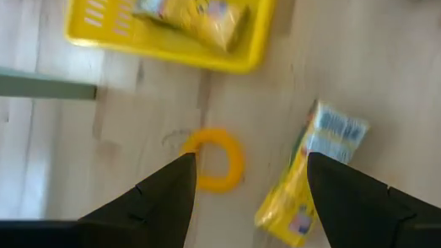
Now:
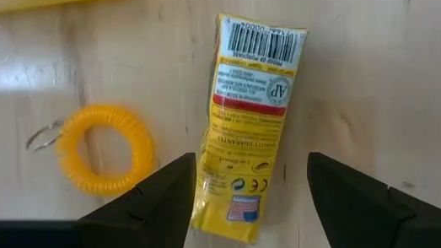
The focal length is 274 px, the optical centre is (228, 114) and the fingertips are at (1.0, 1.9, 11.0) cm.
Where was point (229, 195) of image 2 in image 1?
[294, 213]
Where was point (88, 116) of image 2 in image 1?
[207, 134]
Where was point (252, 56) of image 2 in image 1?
[333, 133]
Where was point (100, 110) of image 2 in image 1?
[215, 132]
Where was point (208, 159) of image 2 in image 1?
[289, 187]
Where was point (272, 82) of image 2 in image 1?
[341, 150]
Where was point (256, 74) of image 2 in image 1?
[333, 143]
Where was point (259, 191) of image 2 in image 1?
[313, 215]
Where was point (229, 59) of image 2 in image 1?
[318, 131]
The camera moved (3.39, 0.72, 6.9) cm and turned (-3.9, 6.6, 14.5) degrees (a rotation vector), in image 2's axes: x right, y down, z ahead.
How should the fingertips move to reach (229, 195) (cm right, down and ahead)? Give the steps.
In image 1: (294, 213)
Lens distortion: small
Without the rotation = (294, 213) rotated by (3.9, -6.6, -14.5) degrees = (280, 176)
Shift in x = 280 - 229 = 51 px
Pixels from centre = 280 - 228 = 52 px
Depth = (focal length × move right - pixels from centre × move ahead) / shift = (274 × 3.39 - 52 × 6.9) / 51 = (928.86 - 358.8) / 51 = 570.06 / 51 = 11.2 cm
Right of the camera = (x - centre x) × depth / focal length = (229 - 228) × 11.2 / 274 = 0.0 cm
Down from the camera = (y - centre y) × depth / focal length = (195 - 114) × 11.2 / 274 = 3.3 cm
From the fingertips = (right, down, depth) - fingertips = (0.0, 3.3, 11.2) - (1.0, 1.9, 11.0) = (-1.0, 1.4, 0.2) cm
Would closing now pinch that exact spot? maybe
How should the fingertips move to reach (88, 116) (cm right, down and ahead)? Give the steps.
In image 1: (207, 134)
Lens distortion: small
Without the rotation = (207, 134) rotated by (3.9, -6.6, -14.5) degrees = (179, 124)
Shift in x = 179 - 88 = 91 px
Pixels from centre = 179 - 228 = -49 px
Depth = (focal length × move right - pixels from centre × move ahead) / shift = (274 × 3.39 - (-49) × 6.9) / 91 = (928.86 - (-338.1)) / 91 = 1266.96 / 91 = 13.9 cm
Right of the camera = (x - centre x) × depth / focal length = (88 - 228) × 13.9 / 274 = -7.1 cm
Down from the camera = (y - centre y) × depth / focal length = (116 - 114) × 13.9 / 274 = 0.1 cm
From the fingertips = (right, down, depth) - fingertips = (-7.1, 0.1, 13.9) - (1.0, 1.9, 11.0) = (-8.1, -1.8, 2.9) cm
Would closing now pinch that exact spot? no
